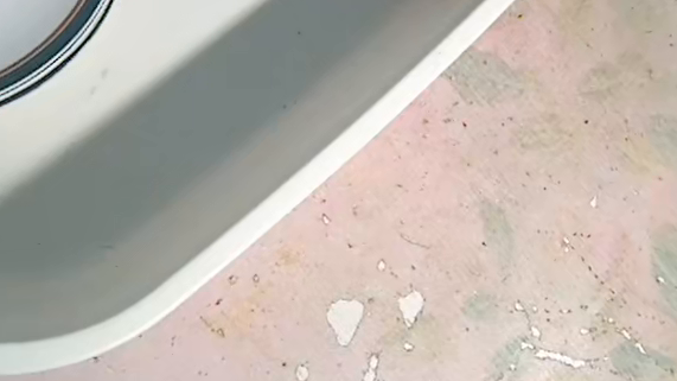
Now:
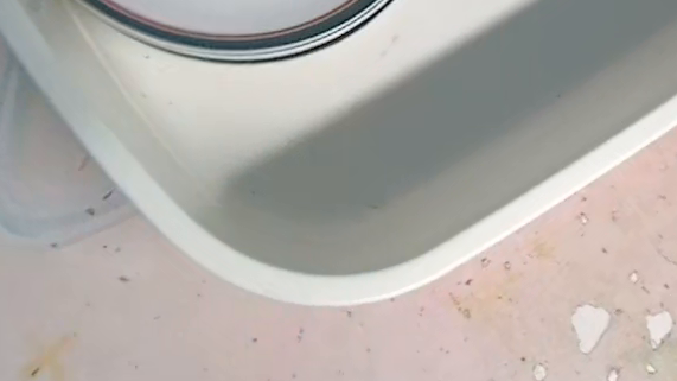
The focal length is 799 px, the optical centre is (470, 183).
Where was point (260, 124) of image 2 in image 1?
out of view
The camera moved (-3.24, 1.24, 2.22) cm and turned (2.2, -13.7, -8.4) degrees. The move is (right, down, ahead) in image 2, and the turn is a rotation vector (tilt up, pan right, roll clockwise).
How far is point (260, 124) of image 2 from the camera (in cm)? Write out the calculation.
Match in image 1: out of view, so can't triangulate
Depth ≈ 34.6 cm
